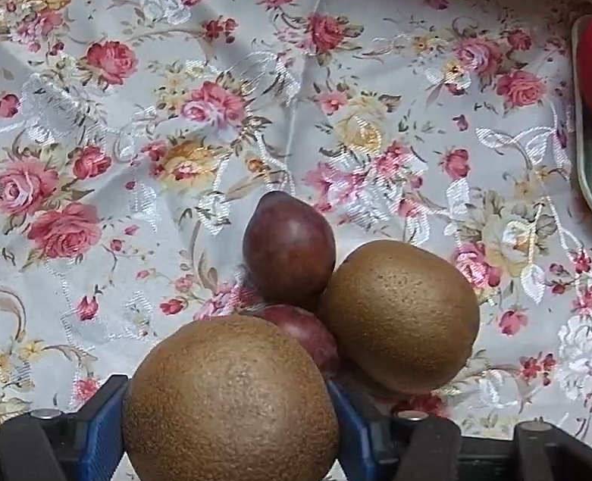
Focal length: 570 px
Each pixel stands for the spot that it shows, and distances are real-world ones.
What's the straight distance from point column 312, row 129 over to point column 379, row 43? 66 millimetres.
Depth check: is point column 217, row 332 in front of point column 173, row 7 from the camera's point of view? Return a boolean. True
For this image, determine the depth of point column 312, row 129. 238 millimetres.
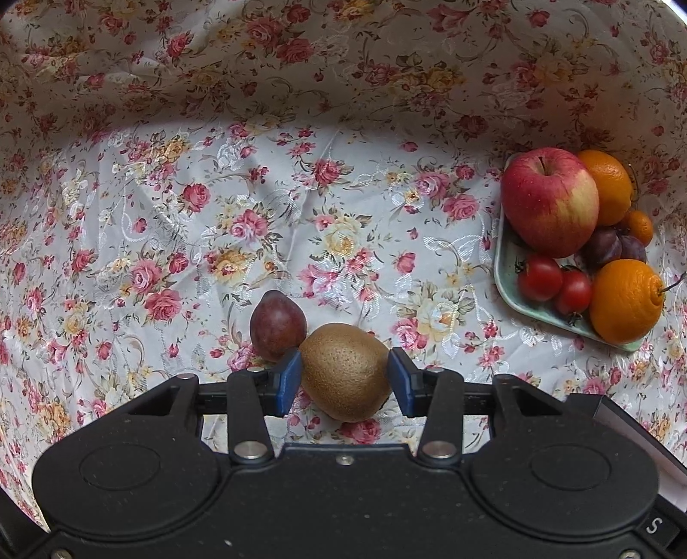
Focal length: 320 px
What's the straight distance from point column 551, row 101 over to point column 352, row 89? 159 millimetres.
For this image, determine the depth of point column 382, row 413. 186 millimetres.
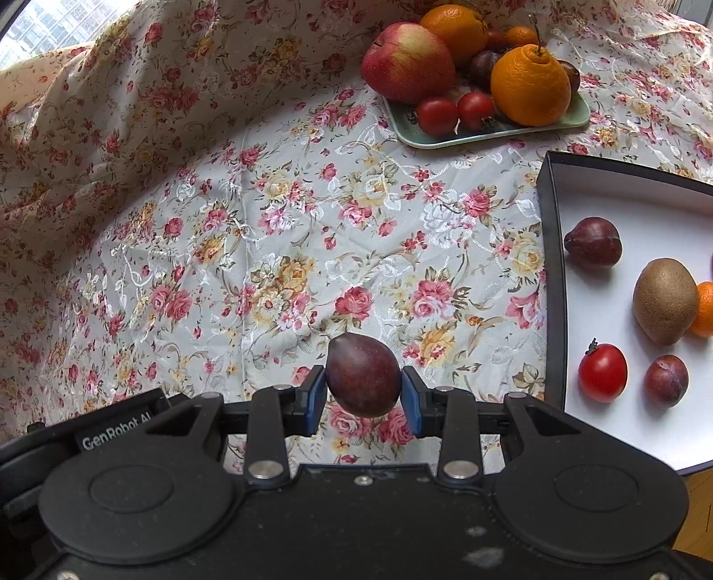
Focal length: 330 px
What's the straight distance from point column 400, row 20 over to point column 498, row 370? 325 millimetres.
For this image, determine the depth of point column 163, row 127. 278 millimetres.
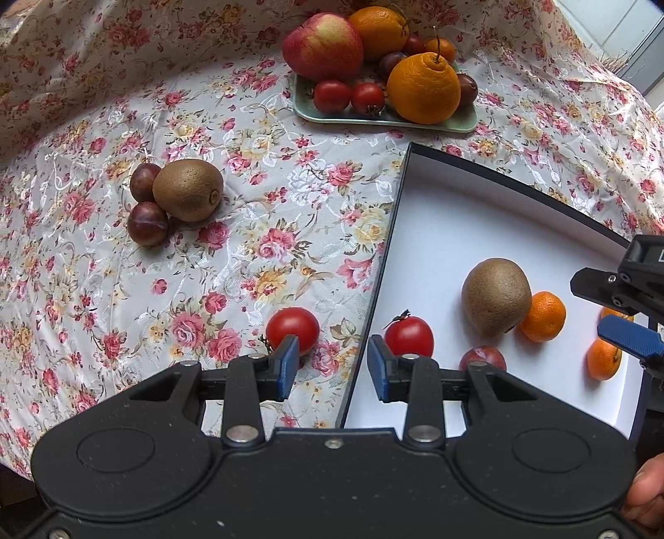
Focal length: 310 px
What's the straight distance from point column 377, row 535 over to point column 212, row 142? 294 millimetres.
For this image, determine the depth of point column 507, row 65. 294 millimetres.
